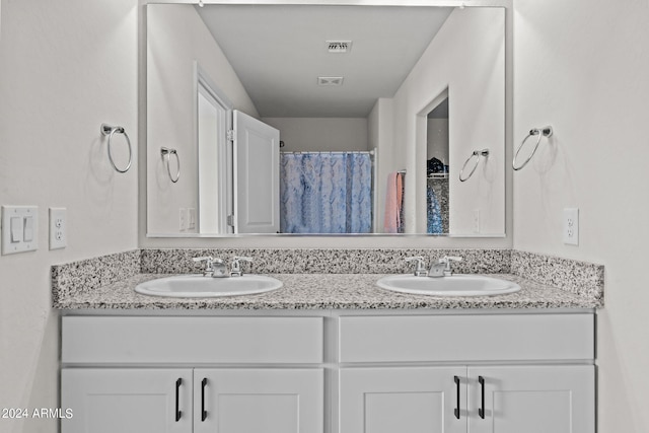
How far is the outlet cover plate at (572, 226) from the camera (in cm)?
146.8
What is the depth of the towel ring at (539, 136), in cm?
166.7
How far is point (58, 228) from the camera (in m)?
1.287
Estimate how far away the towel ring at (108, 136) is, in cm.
156.5
